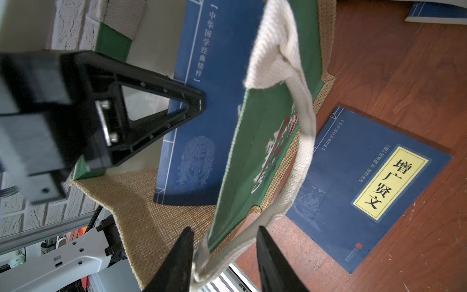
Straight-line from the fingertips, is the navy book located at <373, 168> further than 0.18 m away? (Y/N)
Y.
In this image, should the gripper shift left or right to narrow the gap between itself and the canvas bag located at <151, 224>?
left
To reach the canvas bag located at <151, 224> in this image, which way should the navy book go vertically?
down
